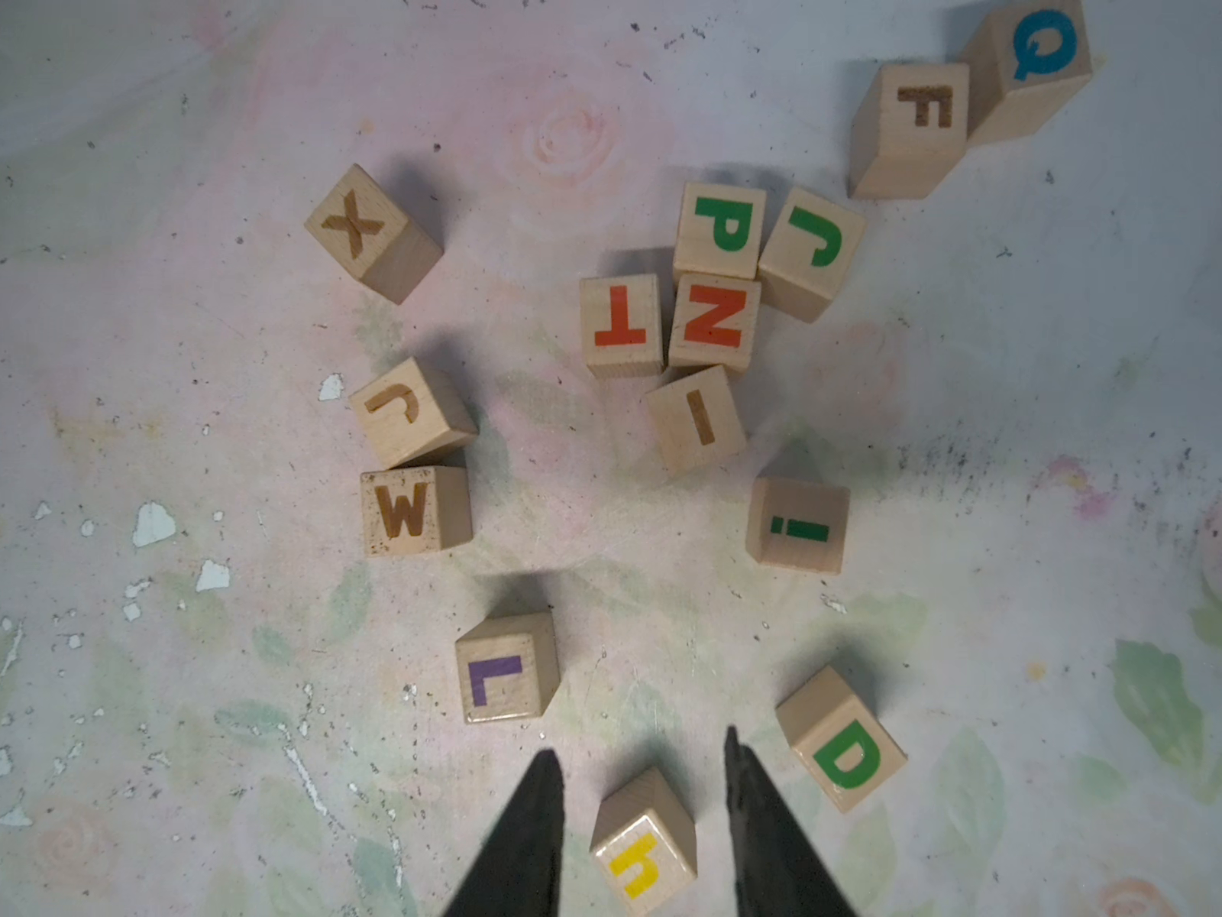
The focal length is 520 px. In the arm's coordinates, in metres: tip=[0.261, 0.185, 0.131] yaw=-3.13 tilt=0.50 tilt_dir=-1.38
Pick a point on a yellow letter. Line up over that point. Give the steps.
Yellow letter: pixel (646, 845)
Spot straight below the gripper: (660, 610)
Gap right in the image ≈ -0.004 m
Gap up in the image ≈ -0.073 m
Image right, in the arm's axes = (cos(yaw), sin(yaw)) = (cos(-3.13), sin(-3.13)) = (-1.000, -0.012)
Image up, in the arm's axes = (-sin(yaw), cos(yaw)) = (0.012, -1.000)
Move = gap right * image right + gap up * image up = -0.004 * (-1.000, -0.012) + (-0.073) * (0.012, -1.000) = (0.003, 0.073) m
Target = tip + move = (0.261, 0.185) + (0.003, 0.073) = (0.264, 0.258) m
Length of the move = sqrt(0.003^2 + 0.073^2) = 0.073 m
Lined up to begin with (within 0.02 m)? 0.073 >= 0.02, so no
